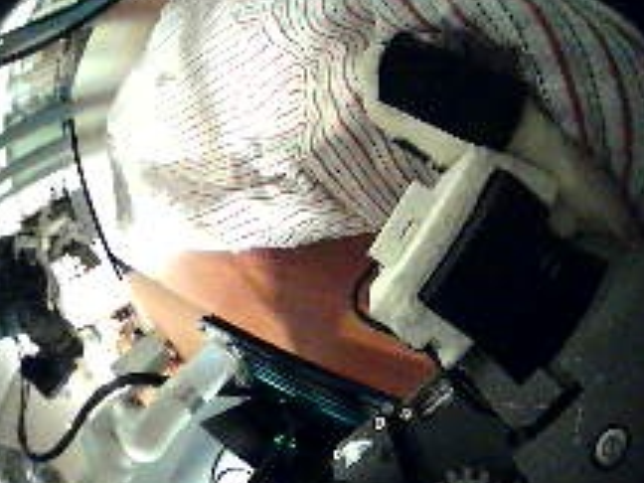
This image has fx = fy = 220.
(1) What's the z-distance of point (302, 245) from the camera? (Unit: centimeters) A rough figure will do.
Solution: Around 16 cm.
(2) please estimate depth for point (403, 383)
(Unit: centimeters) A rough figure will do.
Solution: Around 16 cm.
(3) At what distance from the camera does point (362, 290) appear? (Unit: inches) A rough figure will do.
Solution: Around 6 in.
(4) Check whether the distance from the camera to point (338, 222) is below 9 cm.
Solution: No.
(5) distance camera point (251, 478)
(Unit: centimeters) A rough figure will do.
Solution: Around 24 cm.
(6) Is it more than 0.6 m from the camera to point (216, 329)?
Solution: No.
